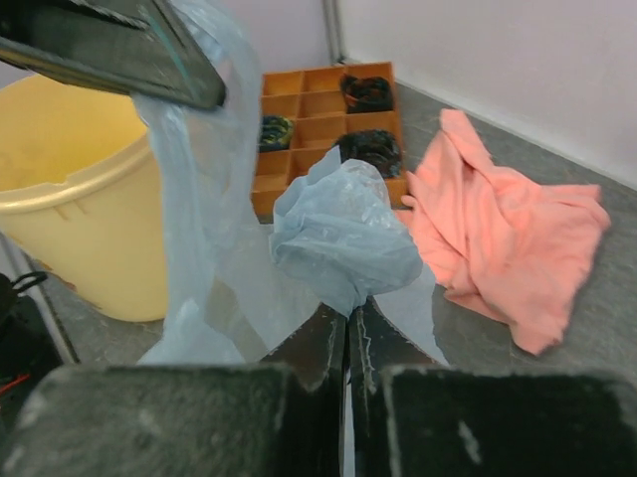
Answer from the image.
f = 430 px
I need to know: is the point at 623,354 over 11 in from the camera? yes
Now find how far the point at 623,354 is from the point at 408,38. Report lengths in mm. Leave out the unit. 639
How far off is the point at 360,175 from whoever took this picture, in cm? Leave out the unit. 11.6
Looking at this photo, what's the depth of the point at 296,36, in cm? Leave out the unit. 90.6
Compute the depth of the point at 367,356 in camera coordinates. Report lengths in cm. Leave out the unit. 8.1
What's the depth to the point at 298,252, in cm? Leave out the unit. 10.8
